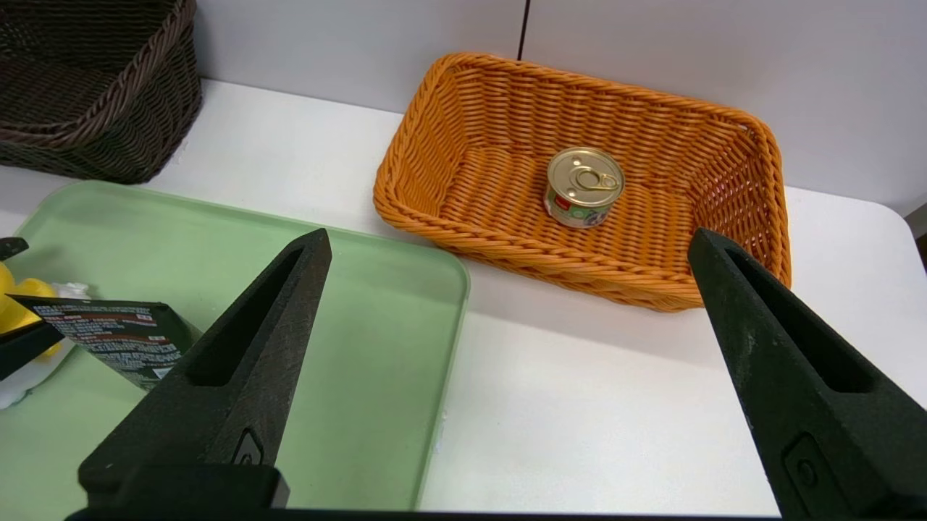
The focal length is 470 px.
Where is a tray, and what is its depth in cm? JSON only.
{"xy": [156, 247], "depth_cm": 40.0}
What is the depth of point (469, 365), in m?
0.362
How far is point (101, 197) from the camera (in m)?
0.423
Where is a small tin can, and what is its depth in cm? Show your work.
Pixel: (584, 171)
Edges: (580, 228), (589, 147)
Span in the image = √((589 - 580)² + (228 - 147)²) = 81 px
Actual span ≈ 7.5 cm
Distance = focal length × actual span / span in the image = 470 × 7.5 / 81 = 43.5 cm
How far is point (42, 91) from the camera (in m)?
0.479
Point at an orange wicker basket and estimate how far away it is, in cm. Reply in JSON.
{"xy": [500, 111], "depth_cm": 44.5}
